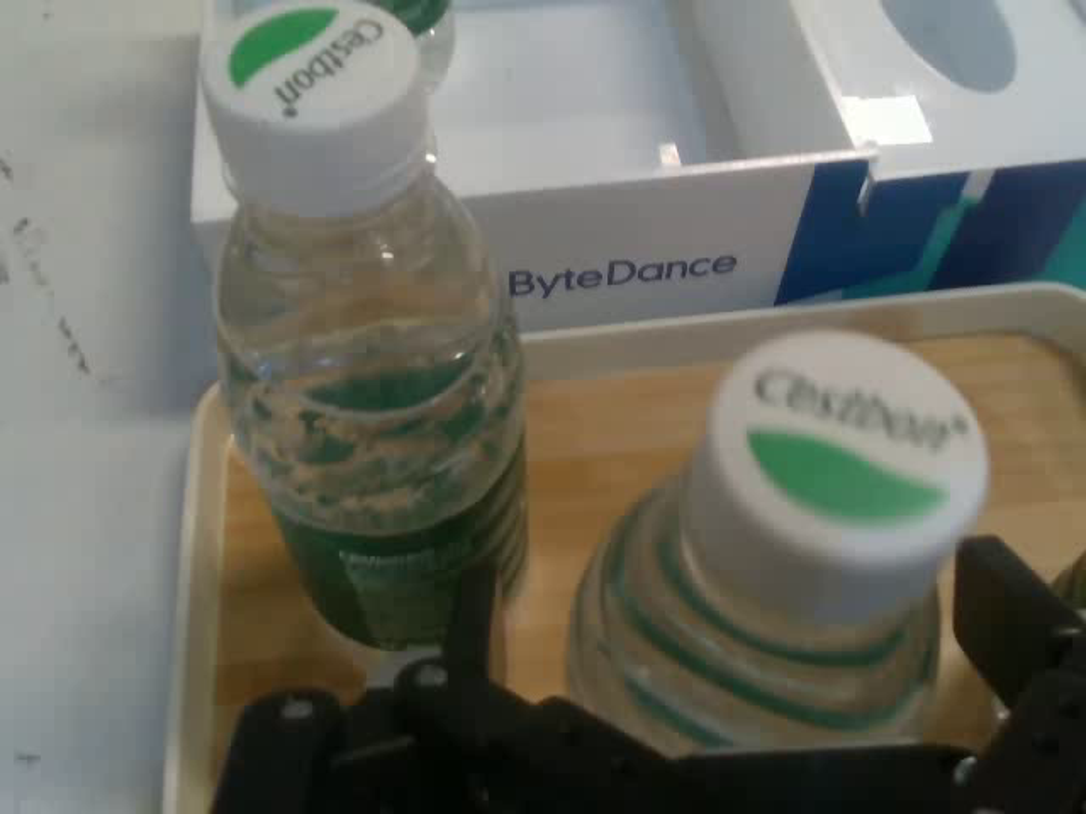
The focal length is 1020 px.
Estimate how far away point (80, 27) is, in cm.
45.9
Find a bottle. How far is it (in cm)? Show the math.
Pixel: (370, 368)
Opposite edges: (219, 344), (508, 302)
Apparent size = √((508 - 219)² + (344 - 302)²) = 292 px
Real size ≈ 5.5 cm
Distance from the camera = focal length × real size / apparent size = 1020 × 5.5 / 292 = 19.2 cm
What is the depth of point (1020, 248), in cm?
34.6
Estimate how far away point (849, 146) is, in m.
0.31
